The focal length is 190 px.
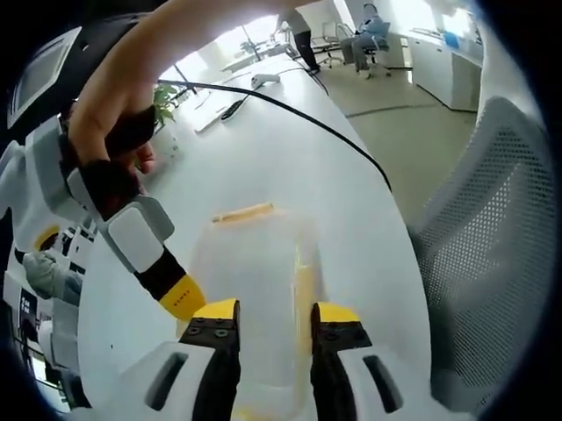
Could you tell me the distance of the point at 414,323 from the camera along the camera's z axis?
119 millimetres

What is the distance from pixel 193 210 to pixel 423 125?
69.58 inches

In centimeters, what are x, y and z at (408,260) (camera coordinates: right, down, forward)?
(13.4, 4.4, 15.3)

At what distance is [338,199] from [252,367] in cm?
22.4

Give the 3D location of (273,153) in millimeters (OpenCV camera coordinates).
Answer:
(-9, -115, 322)

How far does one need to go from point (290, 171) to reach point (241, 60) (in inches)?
98.79

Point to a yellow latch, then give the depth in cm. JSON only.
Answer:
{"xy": [244, 213], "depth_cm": 26.3}

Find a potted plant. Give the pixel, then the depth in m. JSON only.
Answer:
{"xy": [167, 96], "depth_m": 0.411}

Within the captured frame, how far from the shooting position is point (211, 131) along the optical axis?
519 millimetres

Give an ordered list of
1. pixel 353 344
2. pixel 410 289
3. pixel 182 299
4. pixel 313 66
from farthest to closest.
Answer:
pixel 313 66 > pixel 410 289 > pixel 182 299 > pixel 353 344

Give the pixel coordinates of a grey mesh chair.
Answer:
[493, 246]

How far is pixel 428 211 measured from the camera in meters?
0.15

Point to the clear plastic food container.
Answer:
(255,263)

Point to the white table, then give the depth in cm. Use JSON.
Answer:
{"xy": [291, 167], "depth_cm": 28.4}

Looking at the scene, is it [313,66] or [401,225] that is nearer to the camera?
[401,225]

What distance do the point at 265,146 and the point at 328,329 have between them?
0.33 metres

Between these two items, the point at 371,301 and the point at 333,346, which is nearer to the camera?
the point at 333,346

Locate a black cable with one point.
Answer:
(291, 110)

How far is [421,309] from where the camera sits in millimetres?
123

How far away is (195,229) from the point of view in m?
0.30

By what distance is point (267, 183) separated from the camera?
28.5cm

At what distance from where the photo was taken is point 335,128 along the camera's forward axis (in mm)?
299

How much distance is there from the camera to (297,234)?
22.0cm
